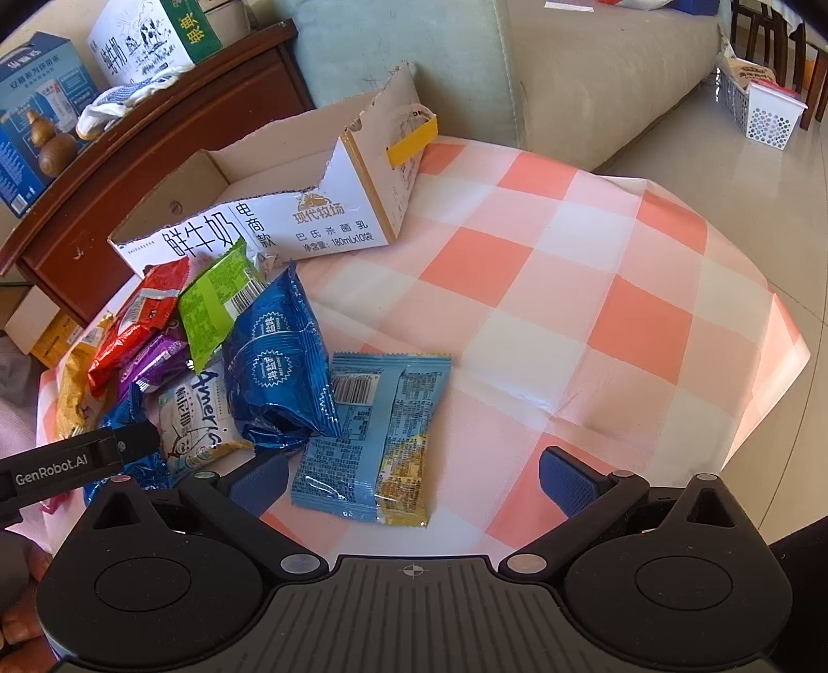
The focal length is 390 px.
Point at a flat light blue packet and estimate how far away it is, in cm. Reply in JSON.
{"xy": [372, 429], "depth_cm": 18.4}
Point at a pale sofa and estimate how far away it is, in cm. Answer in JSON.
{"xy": [569, 67], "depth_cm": 34.4}
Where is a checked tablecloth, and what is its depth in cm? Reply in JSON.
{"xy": [595, 290], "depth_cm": 20.5}
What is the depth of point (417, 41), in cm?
26.8
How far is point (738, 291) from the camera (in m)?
0.18
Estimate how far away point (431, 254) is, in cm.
25.0
